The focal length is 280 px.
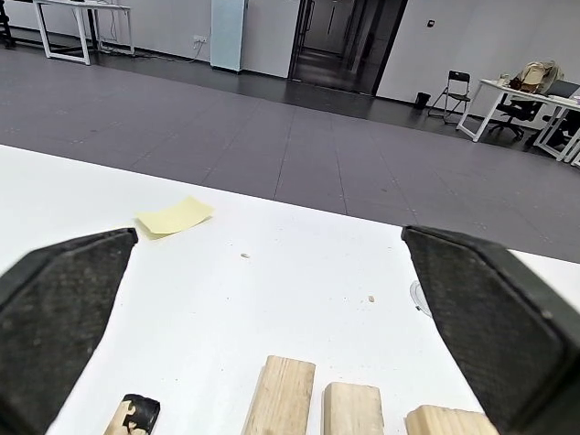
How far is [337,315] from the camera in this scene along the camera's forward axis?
27.5cm

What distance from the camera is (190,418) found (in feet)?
0.607

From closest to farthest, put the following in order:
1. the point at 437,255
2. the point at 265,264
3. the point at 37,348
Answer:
the point at 37,348 < the point at 437,255 < the point at 265,264

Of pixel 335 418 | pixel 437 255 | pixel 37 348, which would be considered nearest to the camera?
pixel 37 348

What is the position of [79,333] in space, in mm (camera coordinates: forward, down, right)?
(67, 29, -52)

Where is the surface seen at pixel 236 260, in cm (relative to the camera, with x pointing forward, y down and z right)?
(31.2, 4.9, -6.1)

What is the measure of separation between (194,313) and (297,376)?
107 millimetres

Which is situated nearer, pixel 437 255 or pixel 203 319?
pixel 437 255

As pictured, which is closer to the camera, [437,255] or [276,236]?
[437,255]

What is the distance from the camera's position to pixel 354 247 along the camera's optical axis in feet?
1.198

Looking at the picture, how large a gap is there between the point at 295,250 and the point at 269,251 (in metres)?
0.033

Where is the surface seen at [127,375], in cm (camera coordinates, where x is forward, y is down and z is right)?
(19.9, 11.6, -11.9)

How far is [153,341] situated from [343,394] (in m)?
0.155

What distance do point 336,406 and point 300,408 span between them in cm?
2.5

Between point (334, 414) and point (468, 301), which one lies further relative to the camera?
point (334, 414)

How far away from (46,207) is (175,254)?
0.574 ft

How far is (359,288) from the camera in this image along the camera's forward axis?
31.0 centimetres

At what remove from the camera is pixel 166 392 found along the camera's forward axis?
195mm

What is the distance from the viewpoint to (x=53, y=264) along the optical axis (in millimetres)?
59

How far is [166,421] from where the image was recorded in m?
0.180

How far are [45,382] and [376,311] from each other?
27.8 centimetres

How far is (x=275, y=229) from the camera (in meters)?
0.368

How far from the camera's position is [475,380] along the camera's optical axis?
6.5 centimetres
